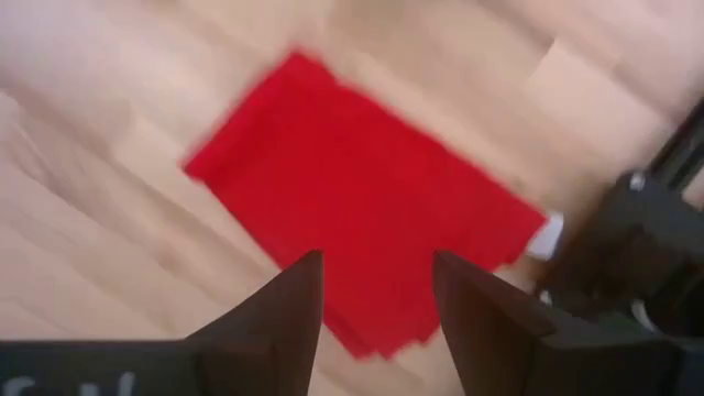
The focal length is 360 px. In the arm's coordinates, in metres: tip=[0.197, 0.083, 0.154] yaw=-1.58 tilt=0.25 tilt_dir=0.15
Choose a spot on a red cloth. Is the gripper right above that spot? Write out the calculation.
Red cloth: at (363, 209)
Spot straight below the gripper: (372, 201)
Offset right in the image ≈ -0.006 m
Offset up in the image ≈ -0.006 m
Image right, in the arm's axes = (cos(yaw), sin(yaw)) = (cos(-1.58), sin(-1.58)) = (-0.009, -1.000)
Image up, in the arm's axes = (-sin(yaw), cos(yaw)) = (1.000, -0.009)
Move = offset right × image right + offset up × image up = -0.006 × (-0.009, -1.000) + (-0.006) × (1.000, -0.009) = (-0.006, 0.006) m
New position = tip + move = (0.197, 0.083) + (-0.006, 0.006) = (0.191, 0.089) m
Length of the move = √((-0.006)² + 0.006²) = 0.008 m
Lined up (within 0.02 m)? 0.008 < 0.02, so yes
